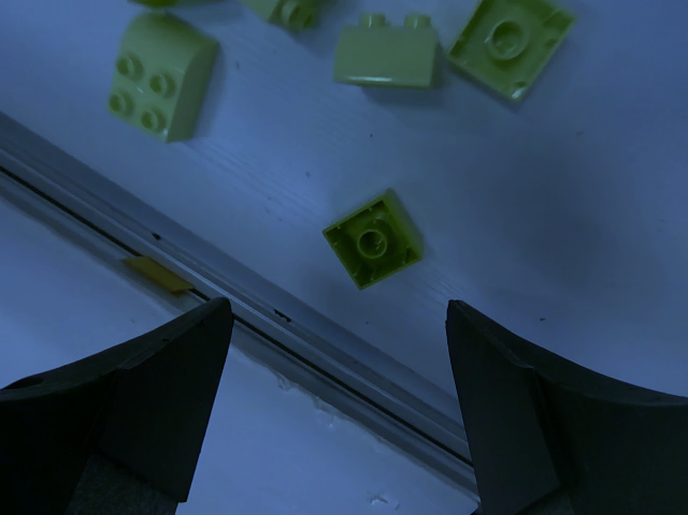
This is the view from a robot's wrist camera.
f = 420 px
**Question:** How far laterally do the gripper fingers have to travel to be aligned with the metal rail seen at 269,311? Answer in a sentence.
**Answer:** Taken left-right from the claw, the metal rail seen at 269,311 is located 4.1 cm left.

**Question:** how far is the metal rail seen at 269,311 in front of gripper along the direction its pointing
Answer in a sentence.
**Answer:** Measured along the approach axis, the fingertips are short of the metal rail seen at 269,311 by 4.3 cm.

